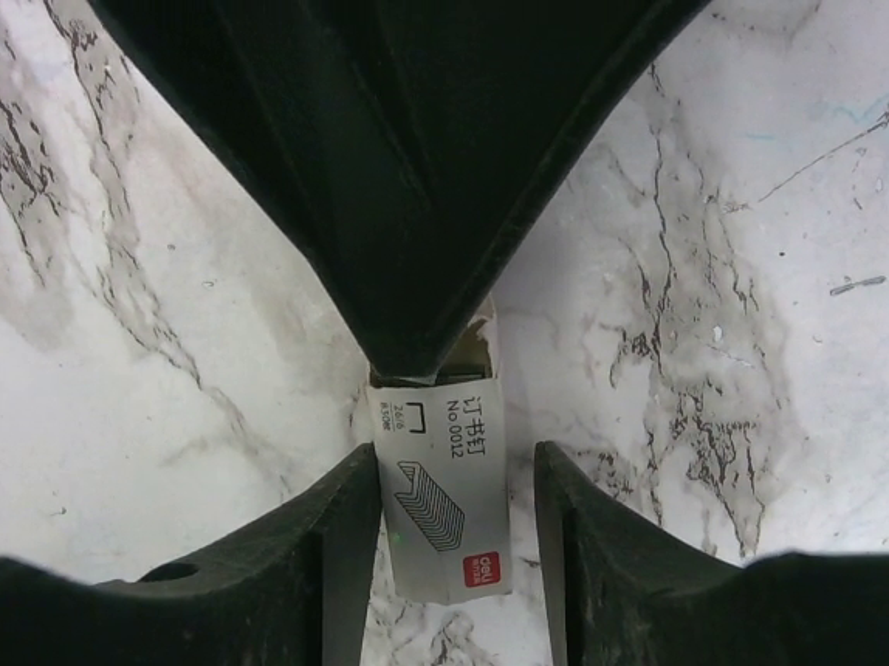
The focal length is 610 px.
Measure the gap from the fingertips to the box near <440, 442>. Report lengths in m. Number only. 0.020
